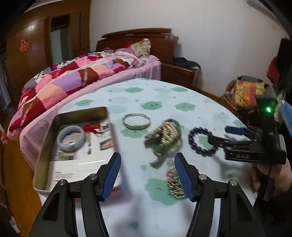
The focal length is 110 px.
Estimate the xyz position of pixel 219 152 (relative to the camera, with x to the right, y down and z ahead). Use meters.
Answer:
(0.163, 0.060, 0.212)

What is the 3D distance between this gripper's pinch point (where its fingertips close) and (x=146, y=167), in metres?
0.075

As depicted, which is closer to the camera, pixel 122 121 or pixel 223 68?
pixel 122 121

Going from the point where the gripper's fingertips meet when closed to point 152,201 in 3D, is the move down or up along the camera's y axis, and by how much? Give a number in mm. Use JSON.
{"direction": "down", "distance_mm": 81}

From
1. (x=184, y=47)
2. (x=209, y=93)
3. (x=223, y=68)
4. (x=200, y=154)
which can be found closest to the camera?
(x=200, y=154)

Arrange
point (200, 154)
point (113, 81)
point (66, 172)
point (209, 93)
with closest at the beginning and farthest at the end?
point (66, 172) → point (200, 154) → point (113, 81) → point (209, 93)

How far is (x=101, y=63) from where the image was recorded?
101.8cm

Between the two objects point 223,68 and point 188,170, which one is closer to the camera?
point 188,170

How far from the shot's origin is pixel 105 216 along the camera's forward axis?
0.118 metres

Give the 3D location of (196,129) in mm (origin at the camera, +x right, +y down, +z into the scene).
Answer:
(121, 9, 262)

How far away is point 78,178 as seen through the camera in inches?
6.11

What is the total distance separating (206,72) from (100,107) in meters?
1.849

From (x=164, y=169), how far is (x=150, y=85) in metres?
0.351

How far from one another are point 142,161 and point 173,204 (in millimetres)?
98

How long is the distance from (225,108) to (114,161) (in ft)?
1.346

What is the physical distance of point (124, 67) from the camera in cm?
114.6

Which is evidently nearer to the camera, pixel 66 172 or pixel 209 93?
pixel 66 172

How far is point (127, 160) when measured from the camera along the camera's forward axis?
0.202m

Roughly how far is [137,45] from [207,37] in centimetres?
114.3

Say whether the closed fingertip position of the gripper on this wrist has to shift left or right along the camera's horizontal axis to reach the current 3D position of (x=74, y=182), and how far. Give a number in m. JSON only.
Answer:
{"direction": "left", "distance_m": 0.057}

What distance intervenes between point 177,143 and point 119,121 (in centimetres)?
15.7

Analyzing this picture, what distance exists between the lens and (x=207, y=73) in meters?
1.500

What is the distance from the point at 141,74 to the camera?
124.3cm

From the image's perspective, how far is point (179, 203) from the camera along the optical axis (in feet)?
0.460

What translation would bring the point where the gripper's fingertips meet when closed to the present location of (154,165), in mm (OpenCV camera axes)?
(14, 39, 66)

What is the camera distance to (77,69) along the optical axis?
841 mm

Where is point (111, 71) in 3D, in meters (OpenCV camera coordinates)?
(-0.363, -0.550, 0.997)
